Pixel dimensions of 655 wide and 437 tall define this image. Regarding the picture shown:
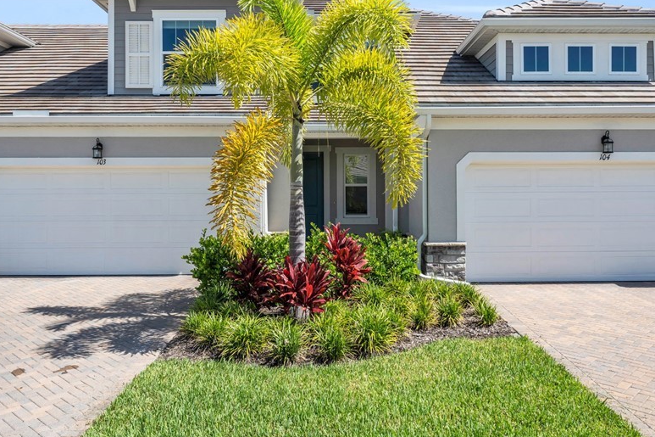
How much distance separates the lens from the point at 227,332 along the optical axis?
247 inches

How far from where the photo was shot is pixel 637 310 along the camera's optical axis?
8.00 m

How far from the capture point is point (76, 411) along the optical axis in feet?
15.9

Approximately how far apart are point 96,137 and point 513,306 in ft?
29.0

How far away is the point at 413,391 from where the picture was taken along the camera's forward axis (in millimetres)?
5012

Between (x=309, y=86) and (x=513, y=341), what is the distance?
14.6 feet

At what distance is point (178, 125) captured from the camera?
10.3 m

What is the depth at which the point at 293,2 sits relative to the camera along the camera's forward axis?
7269 millimetres

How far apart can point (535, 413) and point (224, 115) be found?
797 centimetres

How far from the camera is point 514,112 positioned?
9.49m

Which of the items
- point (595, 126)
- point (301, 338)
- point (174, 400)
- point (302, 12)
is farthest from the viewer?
point (595, 126)

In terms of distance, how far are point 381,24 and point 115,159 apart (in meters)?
6.55

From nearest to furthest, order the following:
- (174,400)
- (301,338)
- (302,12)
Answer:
1. (174,400)
2. (301,338)
3. (302,12)

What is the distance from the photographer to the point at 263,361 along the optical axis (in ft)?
19.8

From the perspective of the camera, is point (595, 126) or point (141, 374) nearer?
point (141, 374)

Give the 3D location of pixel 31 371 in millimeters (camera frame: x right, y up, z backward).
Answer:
(-3315, -1702, -5831)

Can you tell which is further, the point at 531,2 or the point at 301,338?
the point at 531,2

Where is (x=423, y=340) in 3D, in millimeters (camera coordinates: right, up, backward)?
(1272, -1606, -6689)

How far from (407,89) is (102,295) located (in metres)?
6.44

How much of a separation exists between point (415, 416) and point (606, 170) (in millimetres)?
7851

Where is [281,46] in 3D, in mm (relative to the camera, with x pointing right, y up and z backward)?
(-616, 2332, -6688)

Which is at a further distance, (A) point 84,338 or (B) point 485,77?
(B) point 485,77

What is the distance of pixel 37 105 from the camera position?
10993 mm
